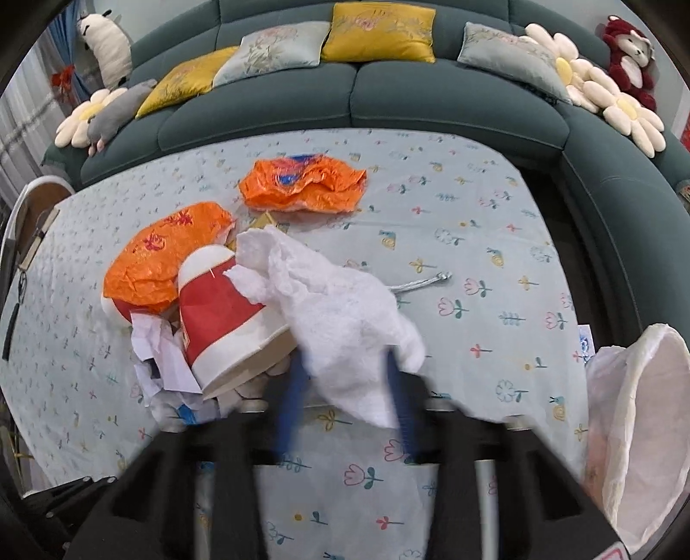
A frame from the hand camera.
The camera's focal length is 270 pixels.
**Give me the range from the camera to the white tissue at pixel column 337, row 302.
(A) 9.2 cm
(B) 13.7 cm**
(B)

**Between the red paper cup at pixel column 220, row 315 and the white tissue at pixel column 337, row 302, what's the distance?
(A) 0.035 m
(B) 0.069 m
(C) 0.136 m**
(B)

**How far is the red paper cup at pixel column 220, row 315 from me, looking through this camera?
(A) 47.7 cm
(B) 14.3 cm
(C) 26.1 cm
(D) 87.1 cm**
(B)

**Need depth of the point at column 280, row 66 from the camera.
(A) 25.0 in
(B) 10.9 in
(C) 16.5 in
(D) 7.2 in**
(A)

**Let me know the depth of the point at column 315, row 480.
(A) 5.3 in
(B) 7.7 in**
(A)

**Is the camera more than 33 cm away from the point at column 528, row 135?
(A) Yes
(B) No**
(A)

